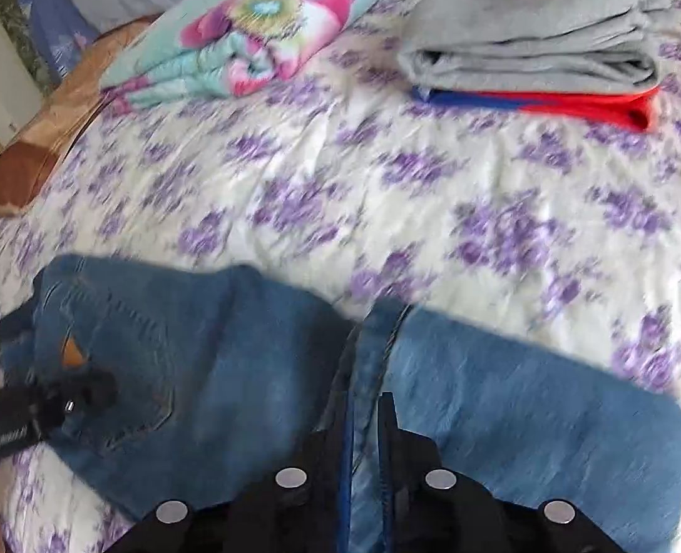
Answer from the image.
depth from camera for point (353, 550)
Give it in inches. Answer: 4.9 inches
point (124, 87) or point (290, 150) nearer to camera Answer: point (290, 150)
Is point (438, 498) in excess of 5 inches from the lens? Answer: no
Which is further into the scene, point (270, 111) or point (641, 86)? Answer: point (270, 111)
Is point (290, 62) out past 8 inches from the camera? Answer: yes
